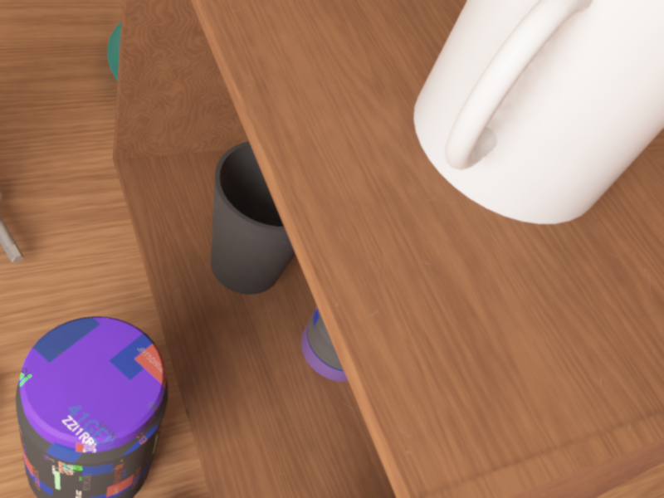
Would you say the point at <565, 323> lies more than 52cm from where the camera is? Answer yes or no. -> No
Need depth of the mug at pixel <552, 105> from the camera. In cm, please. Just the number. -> 24.6
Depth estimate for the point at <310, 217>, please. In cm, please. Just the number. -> 25.9
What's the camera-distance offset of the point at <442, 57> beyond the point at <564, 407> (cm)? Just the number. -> 4.5
